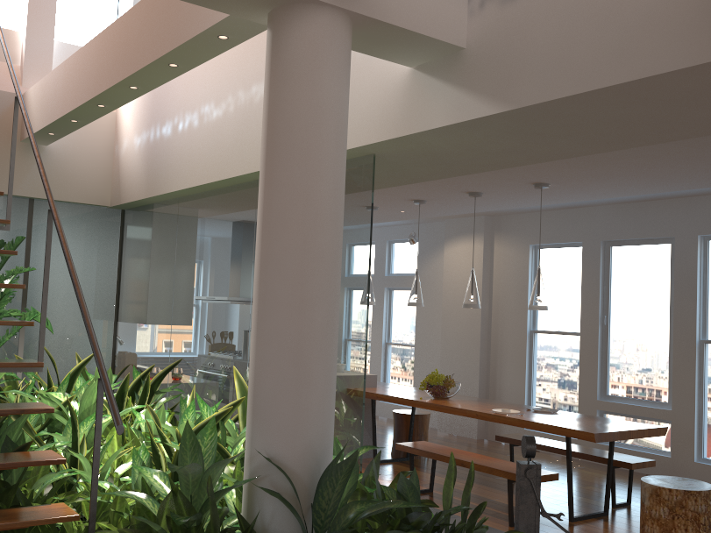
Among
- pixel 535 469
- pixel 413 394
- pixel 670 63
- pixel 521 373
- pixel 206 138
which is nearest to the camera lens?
pixel 670 63

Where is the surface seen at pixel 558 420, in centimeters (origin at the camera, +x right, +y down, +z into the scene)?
(155, 117, 595)

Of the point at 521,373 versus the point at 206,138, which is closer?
the point at 206,138

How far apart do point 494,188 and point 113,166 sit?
325 cm

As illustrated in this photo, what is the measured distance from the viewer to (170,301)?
19.2ft

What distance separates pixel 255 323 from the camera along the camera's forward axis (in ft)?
9.32

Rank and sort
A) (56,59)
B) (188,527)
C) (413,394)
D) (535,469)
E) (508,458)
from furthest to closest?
(508,458) → (413,394) → (56,59) → (535,469) → (188,527)

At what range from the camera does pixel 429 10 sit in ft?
10.3

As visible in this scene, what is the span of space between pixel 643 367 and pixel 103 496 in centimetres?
610

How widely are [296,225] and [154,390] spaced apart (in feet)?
9.37

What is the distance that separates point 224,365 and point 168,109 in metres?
2.02

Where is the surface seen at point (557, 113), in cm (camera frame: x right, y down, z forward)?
(79, -60, 304)

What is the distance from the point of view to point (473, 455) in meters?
6.07

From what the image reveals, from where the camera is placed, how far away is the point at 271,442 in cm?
275

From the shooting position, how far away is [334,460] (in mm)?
2713

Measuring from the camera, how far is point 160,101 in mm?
5915

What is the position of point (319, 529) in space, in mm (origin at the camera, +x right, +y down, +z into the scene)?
(-125, 913, 2699)

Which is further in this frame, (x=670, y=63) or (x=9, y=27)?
(x=9, y=27)

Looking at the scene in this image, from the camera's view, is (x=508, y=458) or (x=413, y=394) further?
(x=508, y=458)

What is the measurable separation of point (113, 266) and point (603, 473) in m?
5.02

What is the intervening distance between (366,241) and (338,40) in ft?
4.23

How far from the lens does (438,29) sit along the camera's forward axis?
315cm

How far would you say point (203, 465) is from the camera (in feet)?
9.26
